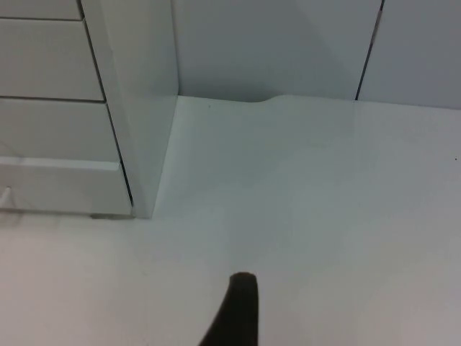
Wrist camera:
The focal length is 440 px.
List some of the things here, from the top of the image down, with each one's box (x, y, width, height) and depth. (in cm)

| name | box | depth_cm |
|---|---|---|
| white drawer cabinet | [0, 19, 104, 81] | 35.3 |
| white drawer cabinet | [0, 99, 120, 63] | 41.2 |
| white drawer cabinet | [0, 157, 131, 58] | 46.7 |

